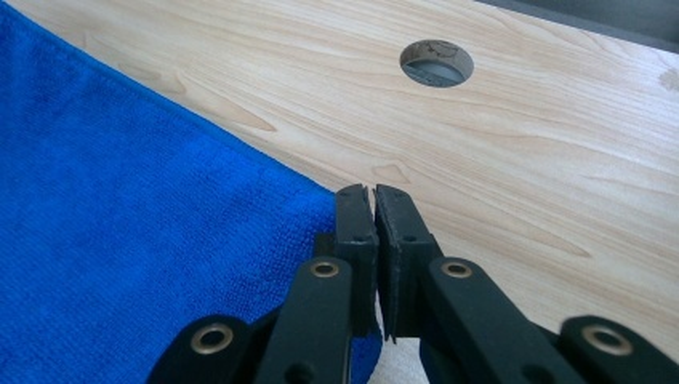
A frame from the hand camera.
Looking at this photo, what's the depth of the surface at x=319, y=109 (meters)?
0.217 meters
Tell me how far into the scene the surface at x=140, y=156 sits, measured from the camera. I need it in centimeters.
19.1 centimeters
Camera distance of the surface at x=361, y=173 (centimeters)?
19.2 centimeters
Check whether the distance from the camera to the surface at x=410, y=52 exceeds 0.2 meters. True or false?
true
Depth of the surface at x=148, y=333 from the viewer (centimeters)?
13.7 centimeters
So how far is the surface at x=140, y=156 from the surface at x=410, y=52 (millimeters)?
187 millimeters
